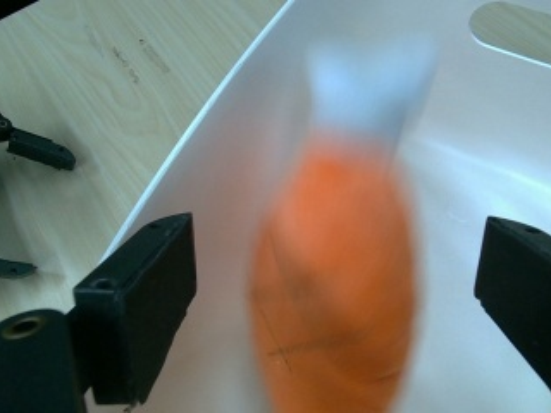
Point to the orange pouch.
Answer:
(334, 284)

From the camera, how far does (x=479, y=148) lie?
0.802 feet

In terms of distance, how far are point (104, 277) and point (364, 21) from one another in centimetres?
16.1

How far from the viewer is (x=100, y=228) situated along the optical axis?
27.5 centimetres

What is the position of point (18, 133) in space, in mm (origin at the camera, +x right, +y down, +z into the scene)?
(-177, -51, 268)

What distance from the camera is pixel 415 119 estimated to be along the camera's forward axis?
25.1 cm

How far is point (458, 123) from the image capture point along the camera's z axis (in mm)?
239

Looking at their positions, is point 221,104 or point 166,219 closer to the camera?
point 166,219

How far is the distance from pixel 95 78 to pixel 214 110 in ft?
0.872

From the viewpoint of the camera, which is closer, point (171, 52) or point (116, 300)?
point (116, 300)

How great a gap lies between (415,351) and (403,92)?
158mm

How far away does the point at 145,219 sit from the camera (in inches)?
3.59

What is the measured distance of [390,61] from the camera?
0.205 m

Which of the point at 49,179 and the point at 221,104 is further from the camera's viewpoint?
the point at 49,179

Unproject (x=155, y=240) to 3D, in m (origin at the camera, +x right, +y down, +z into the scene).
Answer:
(-0.026, 0.007, 0.082)

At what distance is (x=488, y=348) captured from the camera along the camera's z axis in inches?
8.15

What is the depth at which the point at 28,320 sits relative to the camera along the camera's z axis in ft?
0.208

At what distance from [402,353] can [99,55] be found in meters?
0.343
